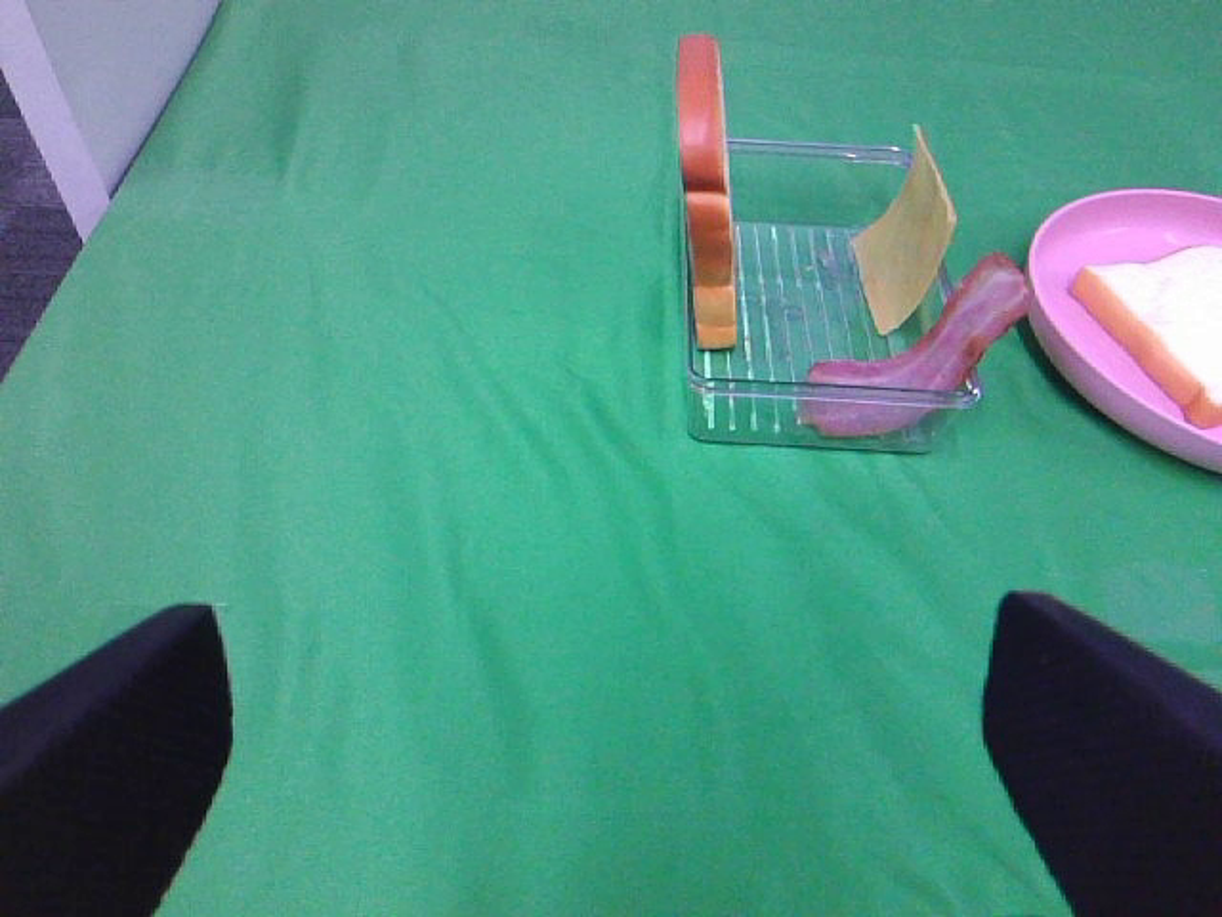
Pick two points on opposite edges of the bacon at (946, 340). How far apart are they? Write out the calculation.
Actual span ≈ 11.1 cm
Opposite edges: (814, 425), (1027, 290)
Span in the image = √((1027 − 814)² + (425 − 290)²) = 252 px
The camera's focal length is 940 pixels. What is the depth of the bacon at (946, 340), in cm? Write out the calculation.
Depth = focal length × actual span ÷ span in the image = 940 × 11.1 ÷ 252 = 41.4 cm
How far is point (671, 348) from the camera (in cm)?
50.5
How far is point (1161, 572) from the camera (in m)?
0.429
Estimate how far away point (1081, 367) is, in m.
0.476
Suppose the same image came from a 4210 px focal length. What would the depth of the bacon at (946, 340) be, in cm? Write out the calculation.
Depth = focal length × actual span ÷ span in the image = 4210 × 11.1 ÷ 252 = 185.4 cm
